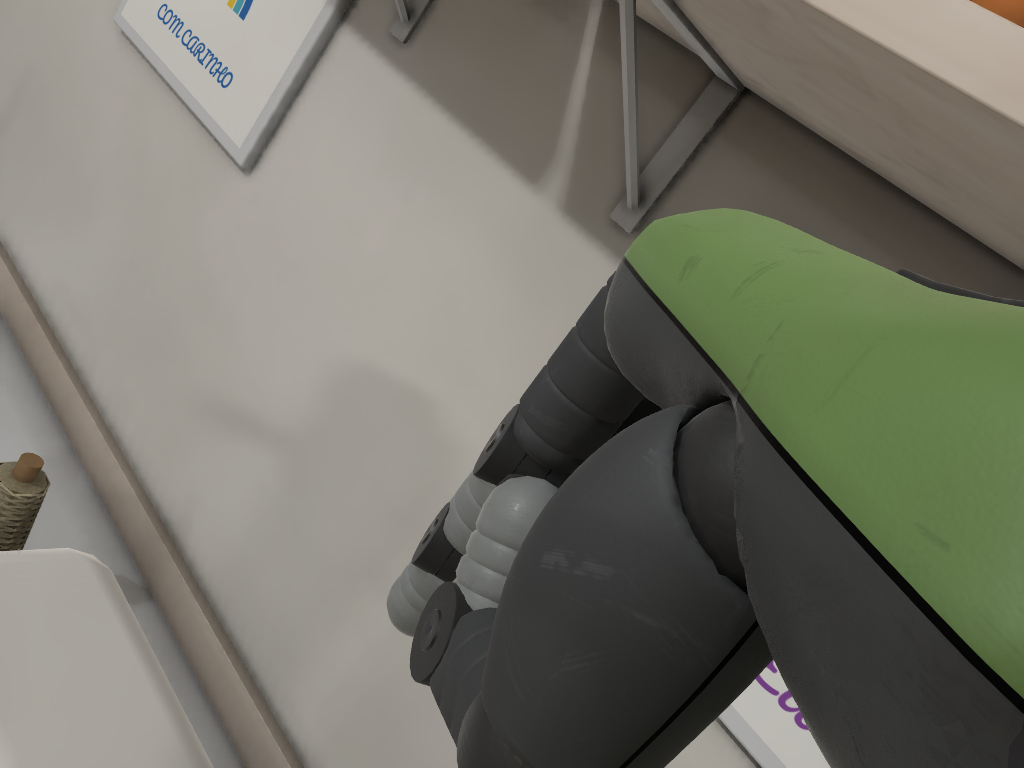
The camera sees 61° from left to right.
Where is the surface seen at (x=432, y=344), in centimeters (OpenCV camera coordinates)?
(-5.7, -2.8, 62.5)

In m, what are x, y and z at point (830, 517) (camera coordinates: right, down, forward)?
(0.025, 0.010, 0.069)

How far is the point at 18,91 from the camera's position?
99.2 cm

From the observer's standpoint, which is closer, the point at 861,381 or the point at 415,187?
the point at 861,381

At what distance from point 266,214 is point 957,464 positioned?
2.398 feet

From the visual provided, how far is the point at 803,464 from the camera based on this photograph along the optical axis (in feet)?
0.241

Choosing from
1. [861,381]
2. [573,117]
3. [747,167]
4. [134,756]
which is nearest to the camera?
[861,381]

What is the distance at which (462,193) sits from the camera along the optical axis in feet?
2.049

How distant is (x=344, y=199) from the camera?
2.260 feet

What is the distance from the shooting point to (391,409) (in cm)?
64.0

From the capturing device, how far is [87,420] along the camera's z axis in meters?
0.828

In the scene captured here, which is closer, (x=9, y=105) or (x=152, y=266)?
(x=152, y=266)

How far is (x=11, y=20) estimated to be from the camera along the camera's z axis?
40.11 inches

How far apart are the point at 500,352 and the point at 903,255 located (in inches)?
10.07

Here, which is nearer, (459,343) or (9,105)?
(459,343)

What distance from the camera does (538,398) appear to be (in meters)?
0.152

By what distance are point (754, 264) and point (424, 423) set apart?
52.8 centimetres

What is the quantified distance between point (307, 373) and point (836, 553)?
652 mm

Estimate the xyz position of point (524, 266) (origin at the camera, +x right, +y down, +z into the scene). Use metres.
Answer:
(0.008, -0.079, 0.589)

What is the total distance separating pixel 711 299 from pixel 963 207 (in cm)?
34.5

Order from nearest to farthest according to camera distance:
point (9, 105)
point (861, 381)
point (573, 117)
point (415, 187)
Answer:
point (861, 381) < point (573, 117) < point (415, 187) < point (9, 105)

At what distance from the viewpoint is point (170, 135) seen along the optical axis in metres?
0.824

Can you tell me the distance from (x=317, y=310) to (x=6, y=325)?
449 millimetres
